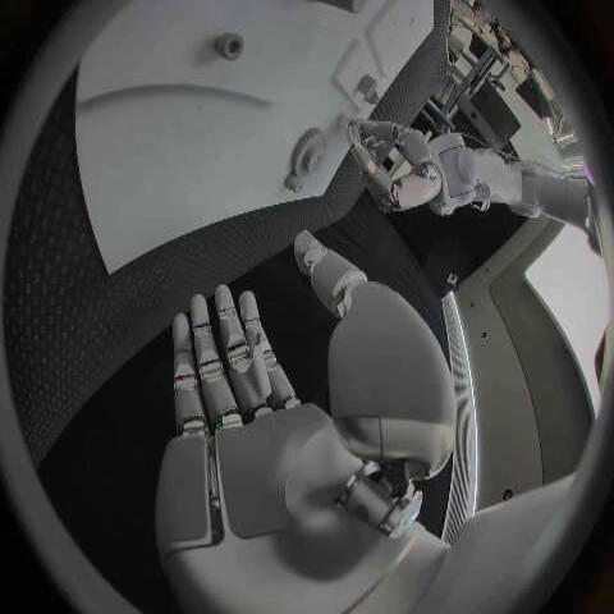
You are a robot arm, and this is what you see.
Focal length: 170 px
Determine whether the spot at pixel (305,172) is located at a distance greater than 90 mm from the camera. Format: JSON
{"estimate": true}

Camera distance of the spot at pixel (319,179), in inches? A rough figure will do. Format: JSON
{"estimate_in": 12}

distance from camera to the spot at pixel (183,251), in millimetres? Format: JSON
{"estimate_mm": 165}

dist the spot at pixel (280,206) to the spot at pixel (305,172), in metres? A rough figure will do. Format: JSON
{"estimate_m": 0.08}

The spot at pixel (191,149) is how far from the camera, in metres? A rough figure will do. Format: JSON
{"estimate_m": 0.09}

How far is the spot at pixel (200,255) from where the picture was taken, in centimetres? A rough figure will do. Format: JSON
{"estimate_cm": 19}

